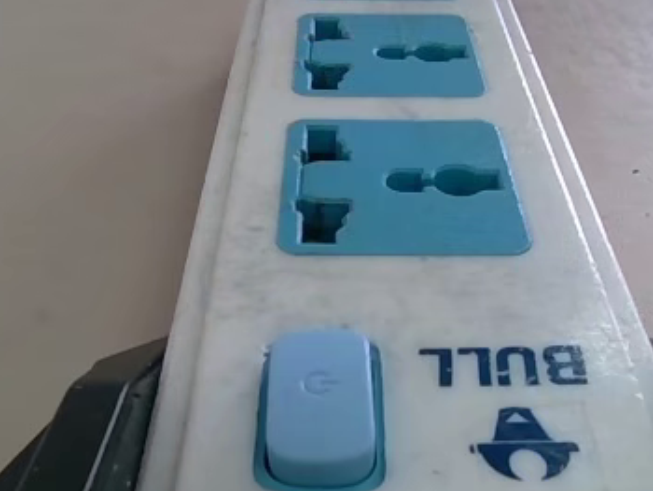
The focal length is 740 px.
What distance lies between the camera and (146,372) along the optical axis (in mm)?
82

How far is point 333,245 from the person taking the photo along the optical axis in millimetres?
95

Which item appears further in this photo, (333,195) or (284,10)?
(284,10)

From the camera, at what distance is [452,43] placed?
140 mm

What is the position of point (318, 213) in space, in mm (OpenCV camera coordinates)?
(-1, -4, 103)

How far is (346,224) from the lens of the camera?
0.098 meters

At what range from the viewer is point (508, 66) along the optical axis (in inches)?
5.36

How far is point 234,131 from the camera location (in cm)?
12.2

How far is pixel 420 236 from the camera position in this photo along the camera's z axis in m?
0.095

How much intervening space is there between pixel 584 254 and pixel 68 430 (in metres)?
0.065

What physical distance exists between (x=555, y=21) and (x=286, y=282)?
177mm

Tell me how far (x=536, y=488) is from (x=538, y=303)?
2.5 centimetres

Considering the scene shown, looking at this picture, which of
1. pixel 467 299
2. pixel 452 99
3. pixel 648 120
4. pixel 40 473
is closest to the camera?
pixel 40 473

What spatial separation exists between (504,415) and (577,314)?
0.059 ft

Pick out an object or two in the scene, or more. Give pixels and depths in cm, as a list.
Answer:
- strip (409, 226): 9.7 cm

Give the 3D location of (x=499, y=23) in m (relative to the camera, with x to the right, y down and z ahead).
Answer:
(0.035, -0.045, 0.151)

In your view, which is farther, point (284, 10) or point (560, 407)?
point (284, 10)

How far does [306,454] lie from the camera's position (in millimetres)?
67
